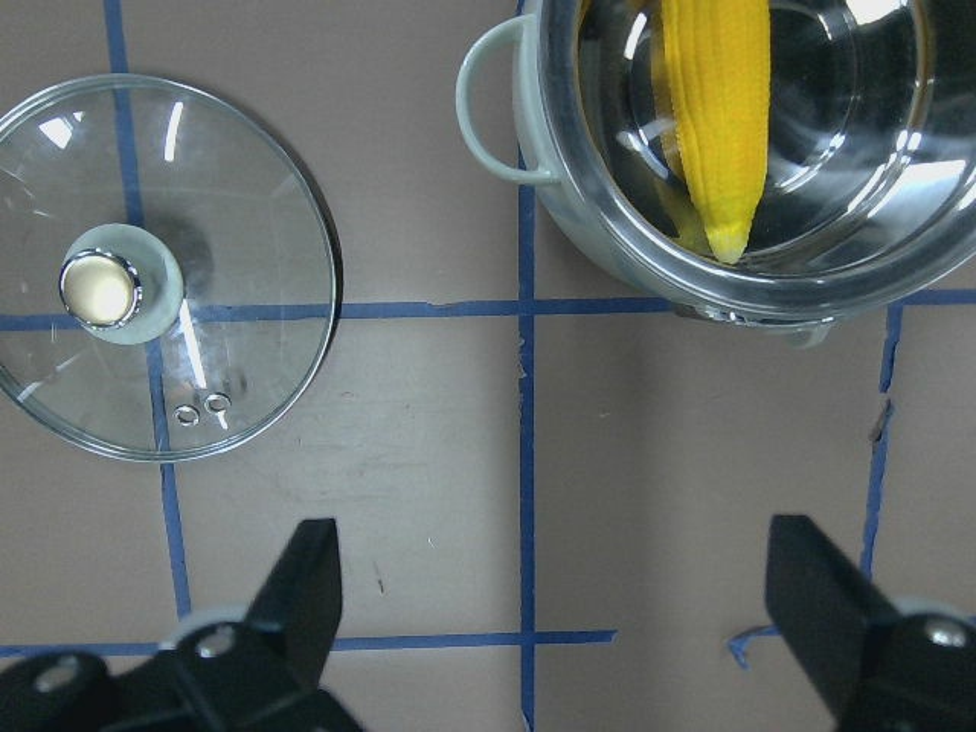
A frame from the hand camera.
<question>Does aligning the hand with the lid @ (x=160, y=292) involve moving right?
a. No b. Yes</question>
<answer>a. No</answer>
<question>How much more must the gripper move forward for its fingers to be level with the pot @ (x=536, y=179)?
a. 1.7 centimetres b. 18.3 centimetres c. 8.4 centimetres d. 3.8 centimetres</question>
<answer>b. 18.3 centimetres</answer>
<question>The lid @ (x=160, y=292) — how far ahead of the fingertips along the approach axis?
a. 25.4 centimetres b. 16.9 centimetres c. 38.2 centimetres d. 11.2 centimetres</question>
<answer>a. 25.4 centimetres</answer>
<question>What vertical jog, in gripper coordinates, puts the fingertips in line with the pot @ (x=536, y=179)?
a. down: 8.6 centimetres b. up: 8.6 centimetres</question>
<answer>b. up: 8.6 centimetres</answer>
